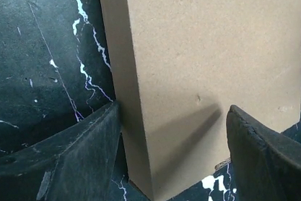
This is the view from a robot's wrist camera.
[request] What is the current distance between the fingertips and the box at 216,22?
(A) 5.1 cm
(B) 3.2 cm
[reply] (A)
